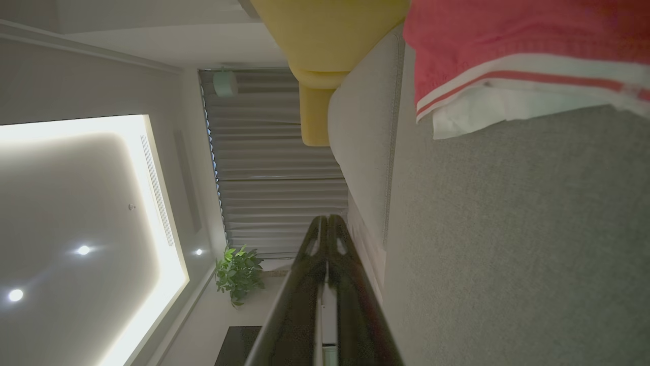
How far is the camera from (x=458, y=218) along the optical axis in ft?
0.676

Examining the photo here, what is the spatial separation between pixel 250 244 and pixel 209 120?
2.038 m

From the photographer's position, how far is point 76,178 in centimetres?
203.5

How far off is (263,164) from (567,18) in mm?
3837

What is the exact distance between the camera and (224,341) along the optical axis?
2.760 meters

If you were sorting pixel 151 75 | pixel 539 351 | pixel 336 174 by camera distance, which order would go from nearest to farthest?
pixel 539 351, pixel 151 75, pixel 336 174

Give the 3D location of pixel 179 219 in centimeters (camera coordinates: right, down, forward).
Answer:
(-197.8, 21.7, 337.3)

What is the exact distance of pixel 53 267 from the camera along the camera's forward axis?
1809mm

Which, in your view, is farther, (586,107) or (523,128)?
(523,128)

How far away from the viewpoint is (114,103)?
88.67 inches

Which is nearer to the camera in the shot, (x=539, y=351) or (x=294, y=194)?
(x=539, y=351)

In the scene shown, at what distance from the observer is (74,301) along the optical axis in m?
2.035

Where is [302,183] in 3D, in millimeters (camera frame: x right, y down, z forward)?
(-358, -310, 3873)

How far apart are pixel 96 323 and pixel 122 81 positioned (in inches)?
90.73

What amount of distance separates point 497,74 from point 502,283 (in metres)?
0.126

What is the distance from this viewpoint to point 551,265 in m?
0.129

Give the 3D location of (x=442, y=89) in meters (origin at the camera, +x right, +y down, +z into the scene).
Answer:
(0.080, -0.078, 0.171)

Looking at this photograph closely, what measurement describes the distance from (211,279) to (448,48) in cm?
444.3

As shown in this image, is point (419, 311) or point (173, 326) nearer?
point (419, 311)

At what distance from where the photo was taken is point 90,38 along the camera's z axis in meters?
1.663

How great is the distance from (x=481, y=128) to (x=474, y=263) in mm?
99

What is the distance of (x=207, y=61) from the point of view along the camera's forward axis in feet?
8.903

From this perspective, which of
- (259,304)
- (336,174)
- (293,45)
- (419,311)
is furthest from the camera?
(336,174)
